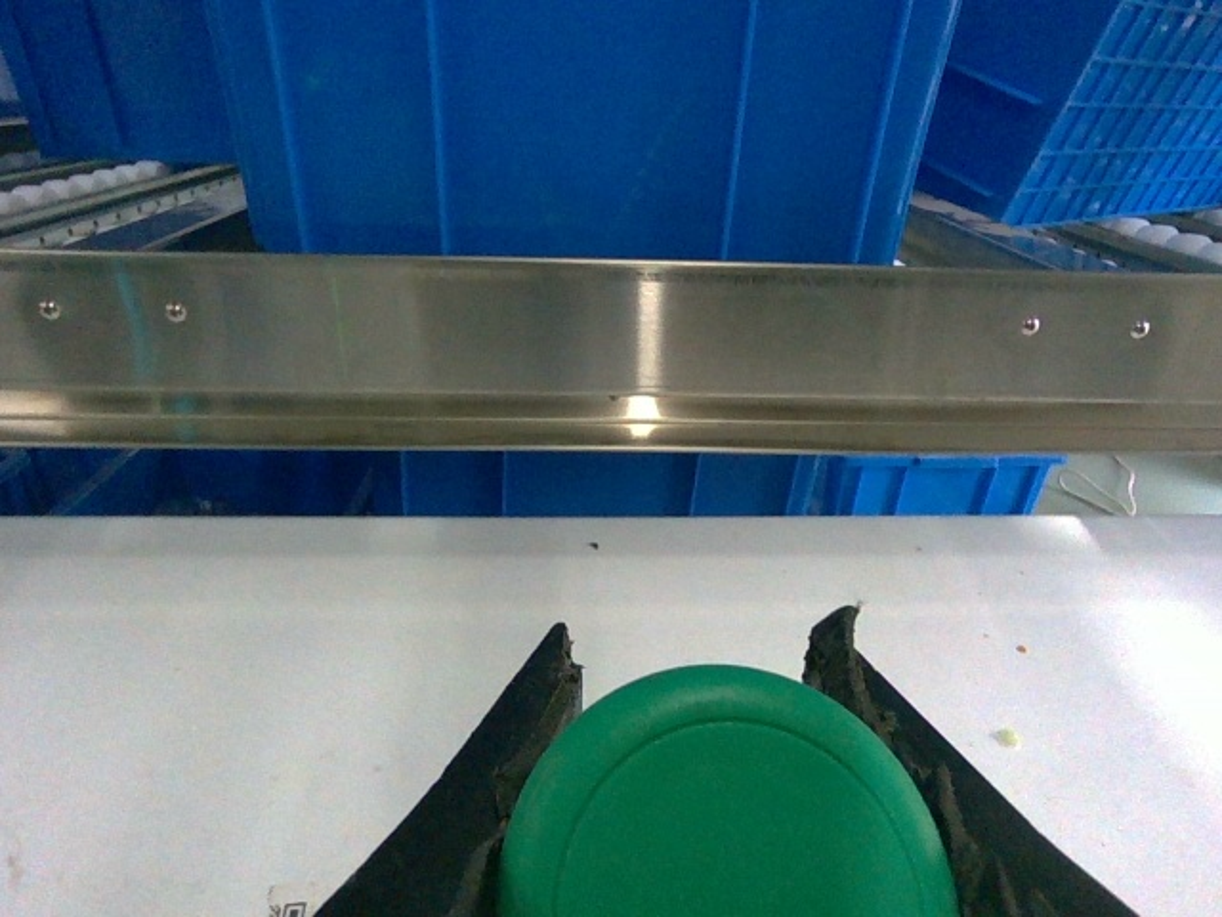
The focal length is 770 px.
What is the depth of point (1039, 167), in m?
0.594
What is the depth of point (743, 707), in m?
0.071
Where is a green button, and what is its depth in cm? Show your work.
Pixel: (726, 803)
Edge pixels: (522, 790), (919, 790)
Span in pixels = 919 - 522 = 397 px
Physical span ≈ 3.5 cm
Depth = focal length * physical span / span in pixels = 770 * 3.5 / 397 = 6.8 cm
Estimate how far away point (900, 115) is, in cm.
35.4
